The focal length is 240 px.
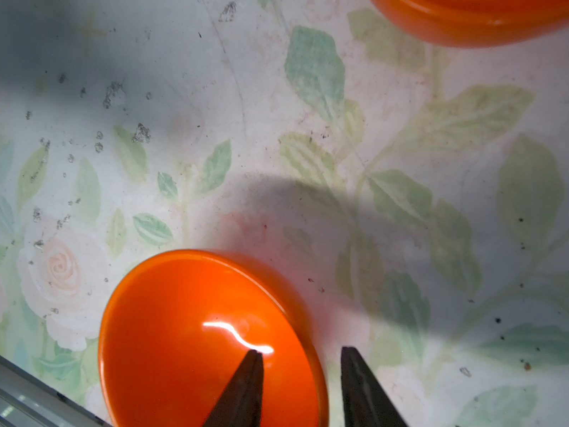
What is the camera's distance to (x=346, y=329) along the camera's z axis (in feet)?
0.458

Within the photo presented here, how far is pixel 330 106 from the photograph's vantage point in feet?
0.444

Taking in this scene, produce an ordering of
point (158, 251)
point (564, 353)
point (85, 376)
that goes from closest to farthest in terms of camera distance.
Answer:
point (564, 353)
point (158, 251)
point (85, 376)

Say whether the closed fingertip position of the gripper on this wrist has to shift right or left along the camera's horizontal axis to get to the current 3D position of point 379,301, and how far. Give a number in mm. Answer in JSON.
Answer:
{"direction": "right", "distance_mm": 50}

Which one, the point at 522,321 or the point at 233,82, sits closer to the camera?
the point at 522,321

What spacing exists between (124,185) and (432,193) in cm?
20.7

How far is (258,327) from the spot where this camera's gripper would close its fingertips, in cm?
4.6

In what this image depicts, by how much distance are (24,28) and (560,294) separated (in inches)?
15.51

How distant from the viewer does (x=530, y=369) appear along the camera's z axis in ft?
0.371

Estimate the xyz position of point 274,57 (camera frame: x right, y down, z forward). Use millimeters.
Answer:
(-6, -86, 143)

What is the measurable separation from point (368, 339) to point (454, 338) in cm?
4.4

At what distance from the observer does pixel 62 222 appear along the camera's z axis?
207mm

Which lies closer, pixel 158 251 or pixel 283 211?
pixel 283 211

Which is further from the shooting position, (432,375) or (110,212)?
(110,212)

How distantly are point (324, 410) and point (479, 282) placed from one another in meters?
0.097

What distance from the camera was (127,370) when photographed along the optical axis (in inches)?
4.53

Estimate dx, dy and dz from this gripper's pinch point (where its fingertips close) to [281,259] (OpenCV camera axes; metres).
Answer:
(-0.006, -0.026, 0.056)

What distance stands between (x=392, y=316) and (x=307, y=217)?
0.232 feet

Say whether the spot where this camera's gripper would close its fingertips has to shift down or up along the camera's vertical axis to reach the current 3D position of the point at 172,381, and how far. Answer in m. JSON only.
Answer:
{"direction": "down", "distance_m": 0.028}

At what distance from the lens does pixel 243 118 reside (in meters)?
0.152

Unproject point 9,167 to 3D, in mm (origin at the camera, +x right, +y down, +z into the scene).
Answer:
(-244, -38, 222)

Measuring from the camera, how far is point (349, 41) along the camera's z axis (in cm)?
13.0

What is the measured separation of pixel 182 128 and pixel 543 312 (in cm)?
22.4

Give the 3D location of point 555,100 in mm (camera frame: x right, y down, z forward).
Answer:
(123, -48, 105)

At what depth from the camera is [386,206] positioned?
0.424 ft

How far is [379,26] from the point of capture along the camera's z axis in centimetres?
12.5

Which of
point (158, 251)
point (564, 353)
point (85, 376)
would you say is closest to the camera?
point (564, 353)
